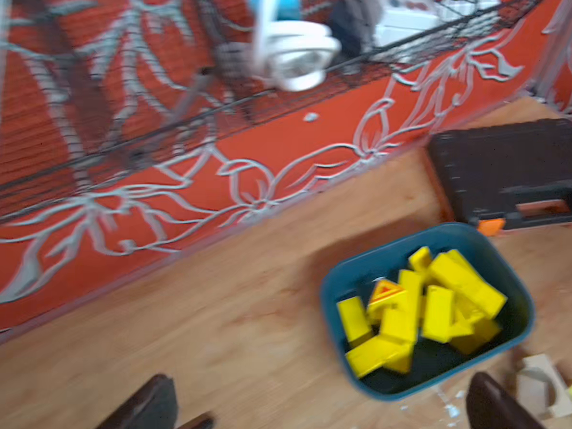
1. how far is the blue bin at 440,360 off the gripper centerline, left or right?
right 0.157 metres
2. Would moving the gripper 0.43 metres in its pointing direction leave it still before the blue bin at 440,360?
nope
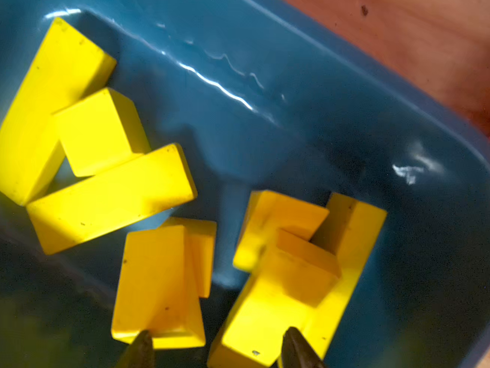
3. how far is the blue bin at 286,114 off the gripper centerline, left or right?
right 0.034 metres
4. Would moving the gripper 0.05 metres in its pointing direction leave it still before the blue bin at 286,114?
yep
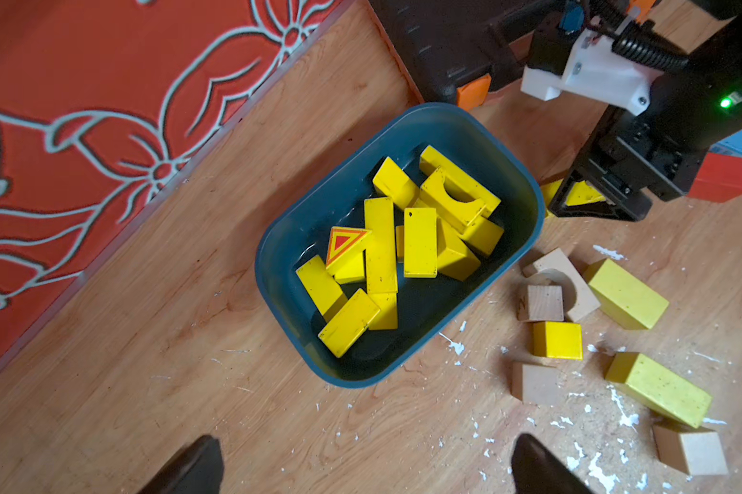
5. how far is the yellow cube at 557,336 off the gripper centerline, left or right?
right 0.170 metres
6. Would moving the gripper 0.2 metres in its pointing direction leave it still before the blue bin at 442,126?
yep
